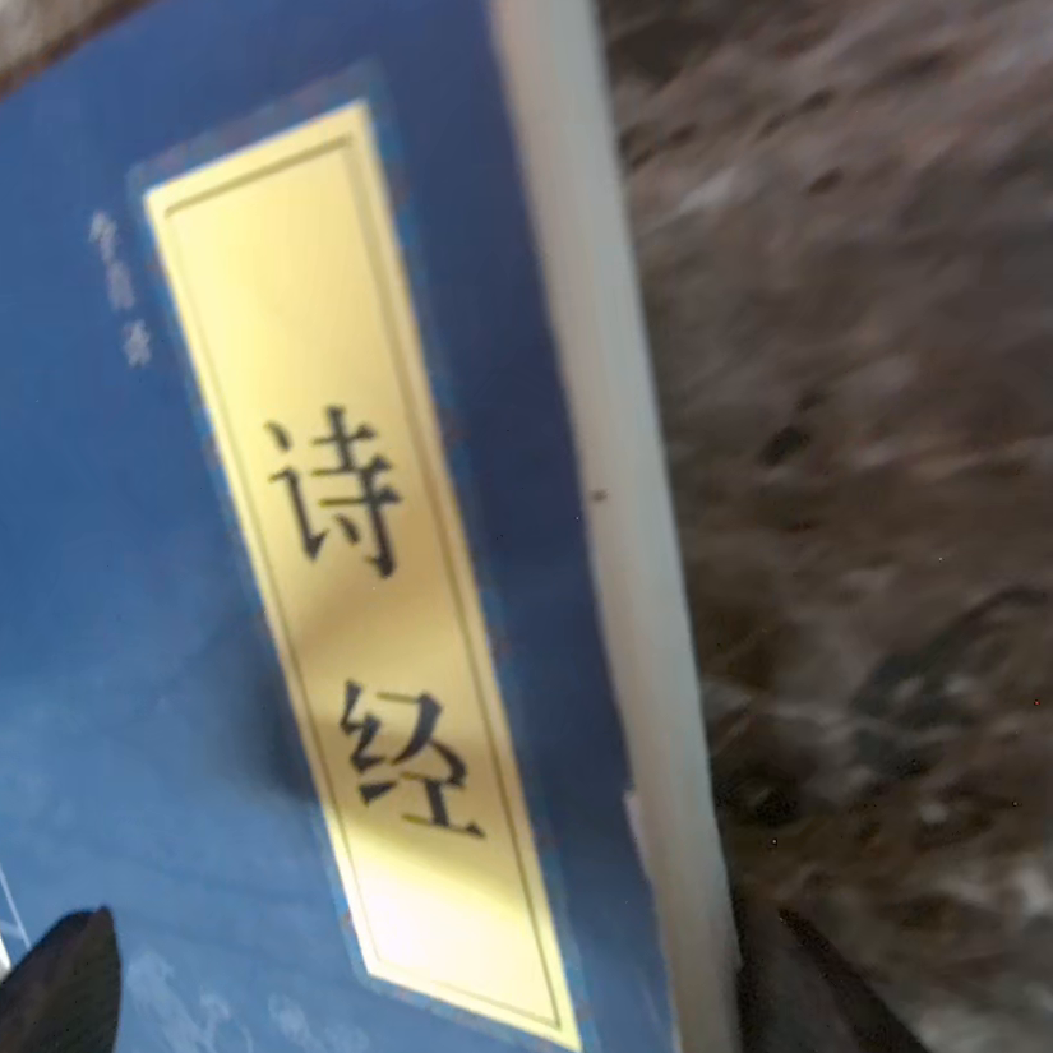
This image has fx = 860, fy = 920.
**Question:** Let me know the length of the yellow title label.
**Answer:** The overall length of the yellow title label works out to 9.2 cm.

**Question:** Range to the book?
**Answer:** The camera is separated from the book by 9.1 cm.

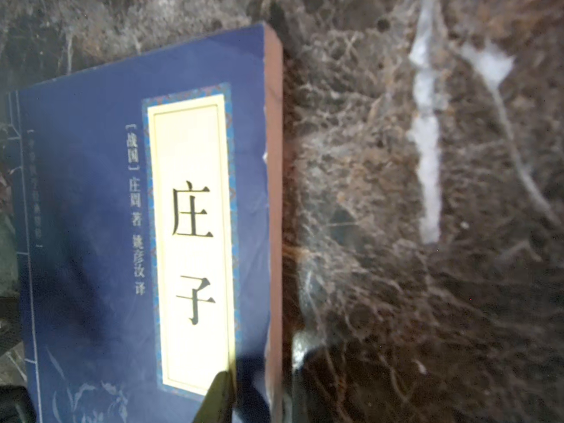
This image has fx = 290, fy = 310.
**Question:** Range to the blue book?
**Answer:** The camera is separated from the blue book by 9.8 cm.

